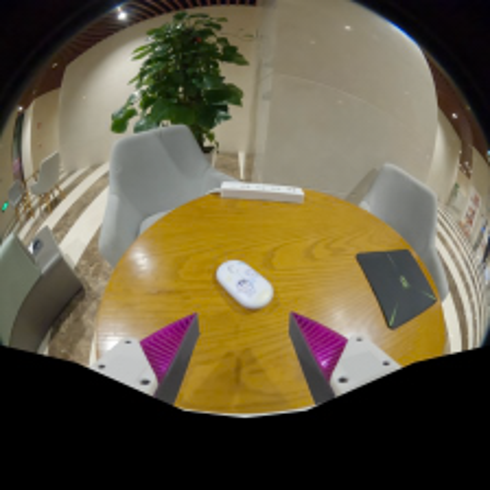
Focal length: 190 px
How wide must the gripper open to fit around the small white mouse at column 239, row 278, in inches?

2.3 inches

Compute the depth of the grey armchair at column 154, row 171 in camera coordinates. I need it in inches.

35.0 inches

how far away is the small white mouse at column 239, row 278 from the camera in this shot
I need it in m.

0.305 metres

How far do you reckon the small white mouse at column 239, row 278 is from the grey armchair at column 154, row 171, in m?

0.874 metres

